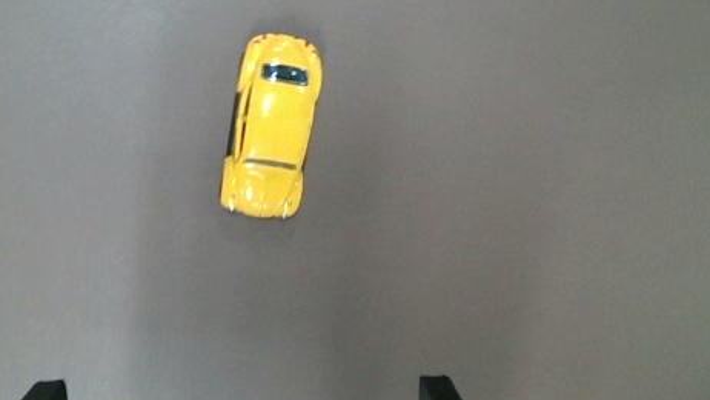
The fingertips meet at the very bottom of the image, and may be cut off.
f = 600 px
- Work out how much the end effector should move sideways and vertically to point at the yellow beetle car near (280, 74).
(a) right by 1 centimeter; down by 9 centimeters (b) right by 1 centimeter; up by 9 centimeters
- b
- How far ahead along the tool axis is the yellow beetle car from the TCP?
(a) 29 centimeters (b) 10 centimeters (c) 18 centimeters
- c
